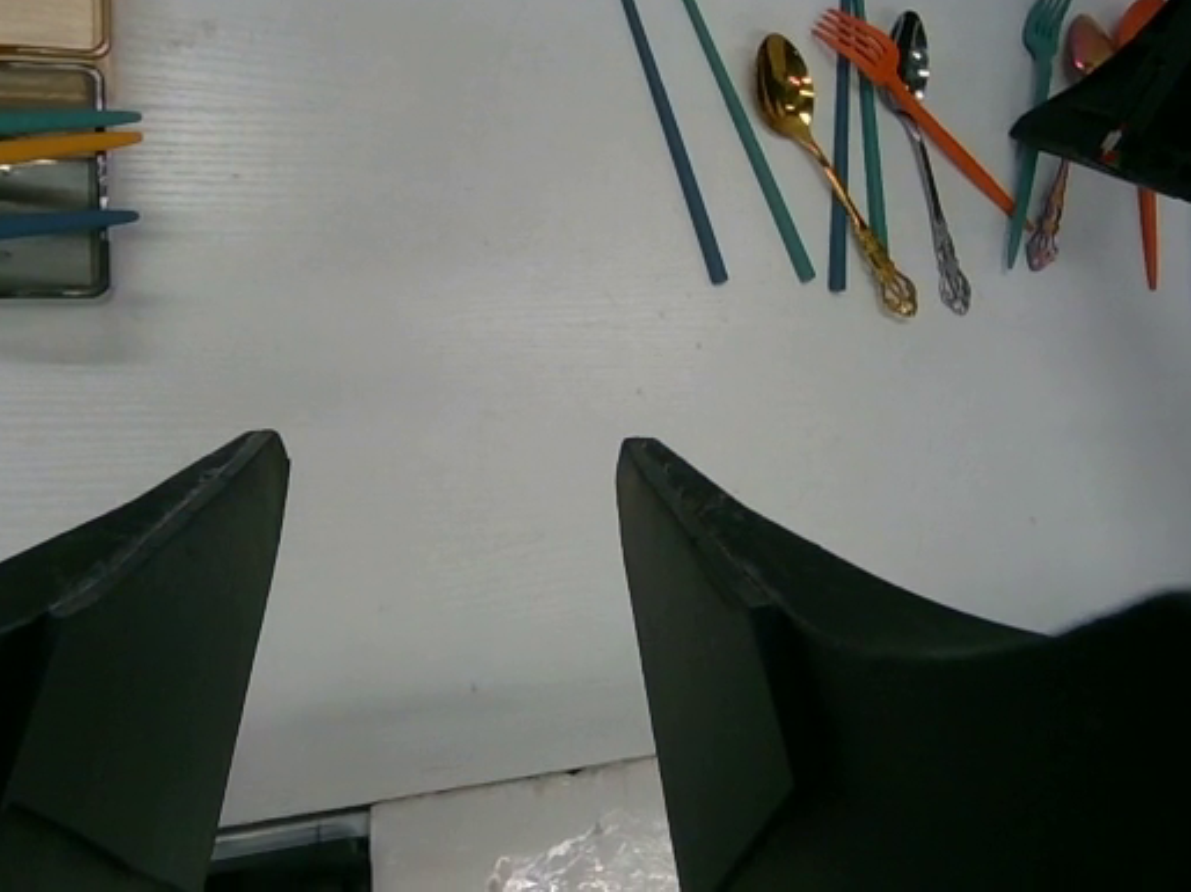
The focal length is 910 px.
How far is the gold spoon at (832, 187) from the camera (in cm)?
47.6
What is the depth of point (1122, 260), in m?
0.532
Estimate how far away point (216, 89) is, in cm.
37.8
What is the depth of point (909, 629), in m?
0.070
